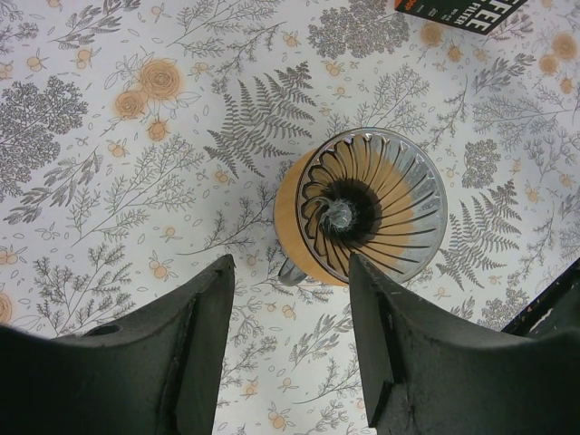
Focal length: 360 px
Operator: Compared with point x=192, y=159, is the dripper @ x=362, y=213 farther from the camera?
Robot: no
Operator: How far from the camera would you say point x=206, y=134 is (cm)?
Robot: 38.2 cm
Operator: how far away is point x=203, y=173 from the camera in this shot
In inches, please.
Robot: 14.9 in
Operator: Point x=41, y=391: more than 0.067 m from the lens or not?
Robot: no
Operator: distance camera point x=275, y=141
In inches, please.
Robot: 15.6 in
